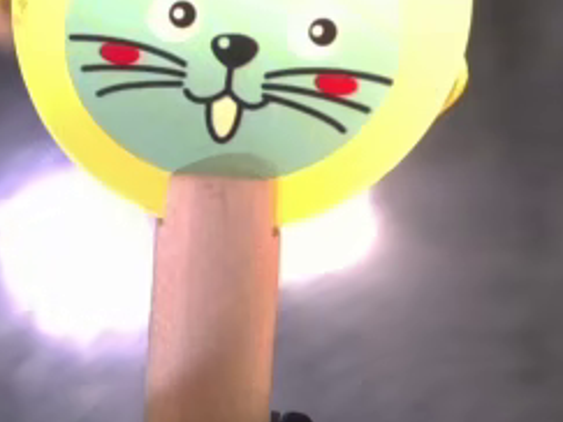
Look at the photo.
At what distance from the camera does the point at (374, 406) appear? I need it in centimeters. Answer in JSON. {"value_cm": 30.8}
What's the z-distance of the point at (545, 158) from the camera? I need it in centimeters. Answer in JSON. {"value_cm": 29.9}
How far is the point at (374, 237) from where the picture was taken? I need it in centimeters. Answer in JSON. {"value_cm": 29.0}
Estimate how far from the lens the point at (56, 258) is. I need it in centimeters. Answer in JSON. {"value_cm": 26.6}
How far from the camera would you say the point at (142, 235) is? I need it in centimeters. Answer in JSON. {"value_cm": 27.0}
I want to know how far the point at (100, 314) is from the camera. I need it in centimeters. Answer in JSON. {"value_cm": 27.5}
